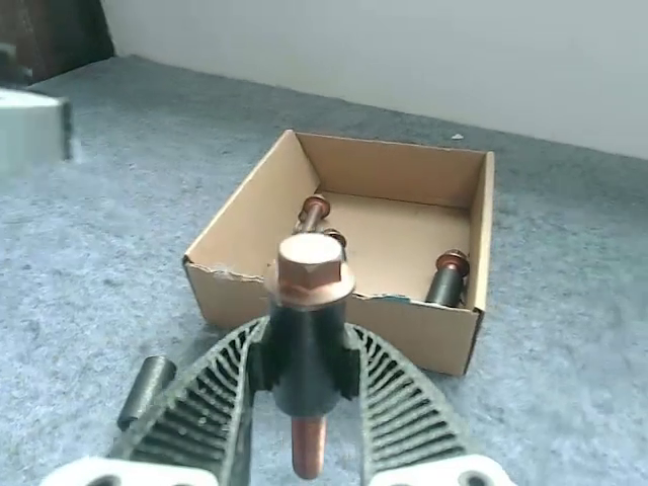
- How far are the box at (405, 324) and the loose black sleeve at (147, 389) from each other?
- 128 millimeters.
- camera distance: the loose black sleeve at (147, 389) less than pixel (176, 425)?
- No.
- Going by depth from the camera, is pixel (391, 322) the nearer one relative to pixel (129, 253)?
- Yes.
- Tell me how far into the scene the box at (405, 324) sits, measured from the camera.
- 219 millimeters.
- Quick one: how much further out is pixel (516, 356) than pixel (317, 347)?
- 142 millimeters.
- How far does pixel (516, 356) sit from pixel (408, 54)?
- 323 millimeters.
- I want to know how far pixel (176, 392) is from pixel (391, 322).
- 145 millimeters.
